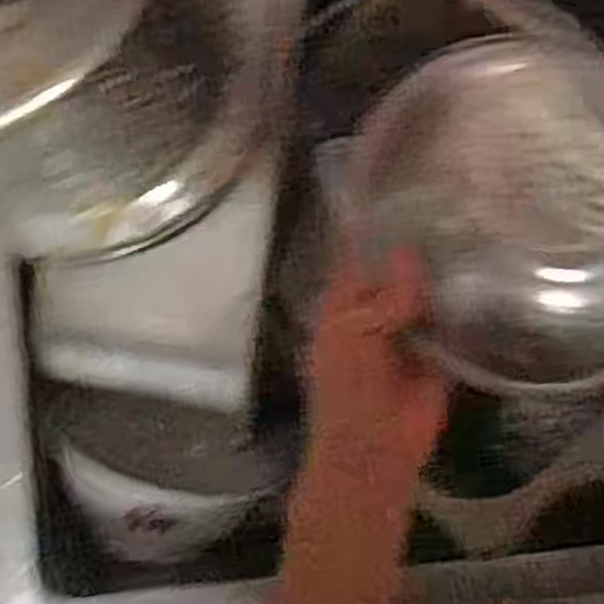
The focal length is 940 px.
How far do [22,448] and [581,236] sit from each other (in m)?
0.372

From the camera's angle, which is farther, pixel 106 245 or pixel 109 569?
pixel 109 569

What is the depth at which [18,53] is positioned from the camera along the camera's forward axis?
0.423 m

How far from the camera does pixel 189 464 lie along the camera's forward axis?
2.135 feet

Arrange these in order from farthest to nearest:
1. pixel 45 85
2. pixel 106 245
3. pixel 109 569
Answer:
pixel 109 569, pixel 106 245, pixel 45 85

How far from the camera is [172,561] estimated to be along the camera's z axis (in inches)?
25.62

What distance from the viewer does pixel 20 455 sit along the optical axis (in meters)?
0.599

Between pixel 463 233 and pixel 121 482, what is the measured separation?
32.7cm

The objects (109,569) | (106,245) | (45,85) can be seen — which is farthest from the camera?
(109,569)

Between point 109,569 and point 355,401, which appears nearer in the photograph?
point 355,401

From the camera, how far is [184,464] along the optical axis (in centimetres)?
65.0

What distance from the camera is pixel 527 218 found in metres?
0.424

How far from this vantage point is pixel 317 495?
17.45 inches

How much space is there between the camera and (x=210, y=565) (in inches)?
25.79

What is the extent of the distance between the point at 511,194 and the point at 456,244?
3.4cm

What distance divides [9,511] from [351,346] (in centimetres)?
27.9

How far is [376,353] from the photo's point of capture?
44.2cm

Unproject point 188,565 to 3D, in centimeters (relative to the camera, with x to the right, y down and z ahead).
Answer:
(-8.0, 18.4, 65.4)

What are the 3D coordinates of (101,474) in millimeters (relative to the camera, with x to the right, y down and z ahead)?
(-136, 118, 643)

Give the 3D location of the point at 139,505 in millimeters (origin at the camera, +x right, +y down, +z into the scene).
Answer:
(-111, 140, 646)

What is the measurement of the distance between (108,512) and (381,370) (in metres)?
0.284

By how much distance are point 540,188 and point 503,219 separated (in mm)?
21
